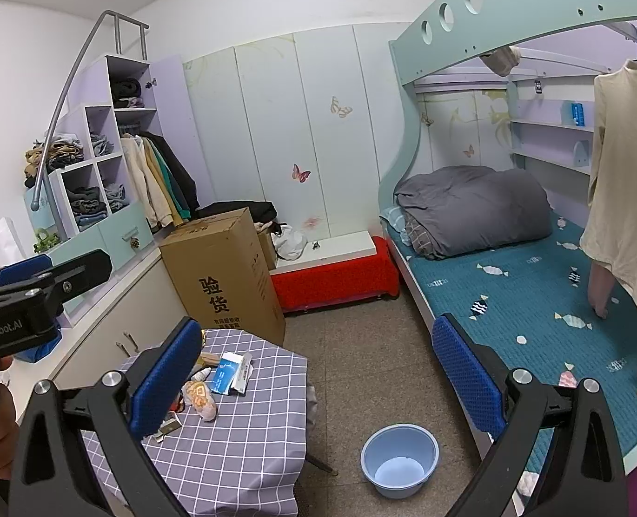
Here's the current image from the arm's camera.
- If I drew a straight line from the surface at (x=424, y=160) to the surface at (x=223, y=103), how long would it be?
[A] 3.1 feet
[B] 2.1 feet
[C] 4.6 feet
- C
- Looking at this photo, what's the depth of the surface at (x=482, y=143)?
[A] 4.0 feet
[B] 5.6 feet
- B
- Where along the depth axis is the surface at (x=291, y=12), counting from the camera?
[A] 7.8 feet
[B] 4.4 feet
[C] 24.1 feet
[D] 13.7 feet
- B
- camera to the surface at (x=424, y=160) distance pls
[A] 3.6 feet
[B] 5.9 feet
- B
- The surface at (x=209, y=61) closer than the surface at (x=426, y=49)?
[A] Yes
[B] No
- B
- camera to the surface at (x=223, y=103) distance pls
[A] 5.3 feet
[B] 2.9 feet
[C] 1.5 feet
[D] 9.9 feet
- A
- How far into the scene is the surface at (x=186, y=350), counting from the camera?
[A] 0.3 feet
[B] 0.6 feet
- A
